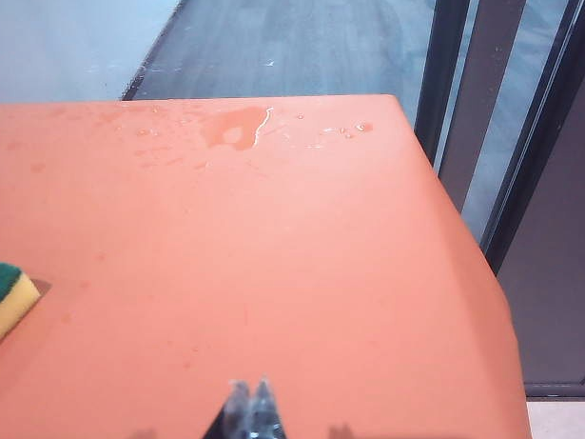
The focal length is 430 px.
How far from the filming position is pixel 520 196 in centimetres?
53.4

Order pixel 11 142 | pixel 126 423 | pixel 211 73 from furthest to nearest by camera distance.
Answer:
1. pixel 211 73
2. pixel 11 142
3. pixel 126 423

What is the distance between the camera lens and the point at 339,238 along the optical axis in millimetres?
304

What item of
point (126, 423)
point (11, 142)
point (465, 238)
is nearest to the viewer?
point (126, 423)

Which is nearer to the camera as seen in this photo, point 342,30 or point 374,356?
point 374,356

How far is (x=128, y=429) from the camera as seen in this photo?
217 millimetres

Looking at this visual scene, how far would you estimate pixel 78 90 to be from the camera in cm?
146.4

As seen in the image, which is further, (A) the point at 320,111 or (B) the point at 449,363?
(A) the point at 320,111

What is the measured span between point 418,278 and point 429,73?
1.090 feet

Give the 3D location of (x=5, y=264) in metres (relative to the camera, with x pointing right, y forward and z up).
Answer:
(-0.174, 0.264, -0.027)

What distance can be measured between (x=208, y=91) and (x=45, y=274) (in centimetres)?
171.5

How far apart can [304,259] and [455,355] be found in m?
0.108

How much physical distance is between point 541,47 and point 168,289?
1.354 feet

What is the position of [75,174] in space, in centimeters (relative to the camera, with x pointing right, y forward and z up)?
(-18.4, 37.0, 3.8)

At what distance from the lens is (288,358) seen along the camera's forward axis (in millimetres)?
240

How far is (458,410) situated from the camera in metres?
0.216

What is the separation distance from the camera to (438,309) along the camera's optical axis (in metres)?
0.259

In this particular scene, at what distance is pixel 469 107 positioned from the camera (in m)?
0.417

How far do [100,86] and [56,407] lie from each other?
1.620m

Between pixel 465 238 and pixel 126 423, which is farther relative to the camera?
pixel 465 238

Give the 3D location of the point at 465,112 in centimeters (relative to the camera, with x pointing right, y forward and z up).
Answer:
(16.8, 42.1, 10.4)

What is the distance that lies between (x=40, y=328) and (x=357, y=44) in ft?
7.118

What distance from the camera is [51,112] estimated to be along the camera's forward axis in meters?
0.446
